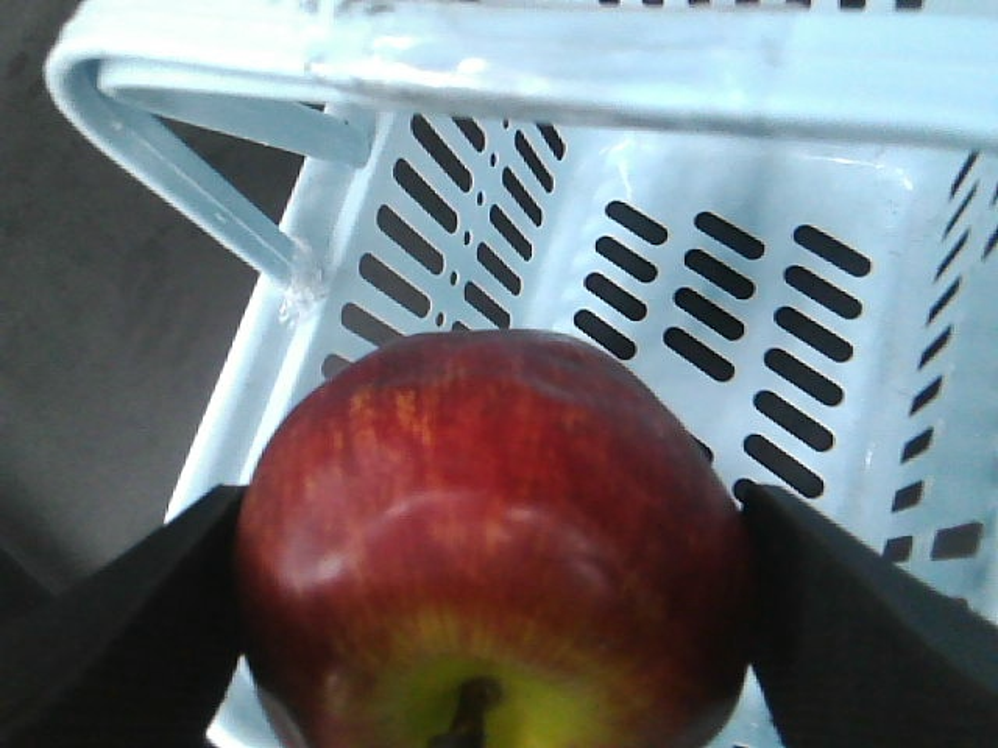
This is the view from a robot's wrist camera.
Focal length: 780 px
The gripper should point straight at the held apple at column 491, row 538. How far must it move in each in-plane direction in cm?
left 0.1 centimetres / up 1.3 centimetres
